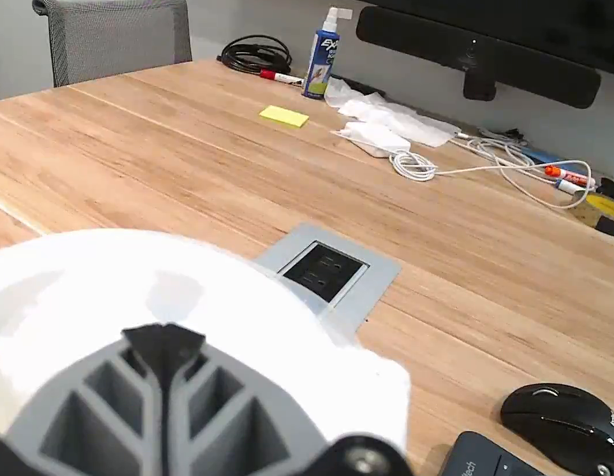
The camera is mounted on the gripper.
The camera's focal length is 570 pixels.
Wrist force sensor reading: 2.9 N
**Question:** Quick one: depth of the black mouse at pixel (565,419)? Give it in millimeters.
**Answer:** 439

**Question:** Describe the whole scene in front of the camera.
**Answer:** A wooden table holds a spray bottle, a yellow sticky note, coiled cables, markers, crumpled white material and a black computer mouse. A power outlet is set into the tabletop, and a dark screen with a long black bar beneath it is at the back. Part of a gripper fills the lower left, and a grey chair stands beyond the table.

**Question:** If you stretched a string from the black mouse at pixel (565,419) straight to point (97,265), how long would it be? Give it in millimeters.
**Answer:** 408

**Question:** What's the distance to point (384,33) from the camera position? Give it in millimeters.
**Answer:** 1153

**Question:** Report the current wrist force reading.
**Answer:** The wrist force sensor reads 2.9 N.

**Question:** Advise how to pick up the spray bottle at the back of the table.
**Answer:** Grip it around the middle of its body, keep it upright, and avoid pressing the nozzle.

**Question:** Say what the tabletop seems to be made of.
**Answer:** It seems to be made of wood or a wood-look laminate, with a visible grain.

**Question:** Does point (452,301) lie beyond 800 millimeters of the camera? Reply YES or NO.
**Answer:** NO

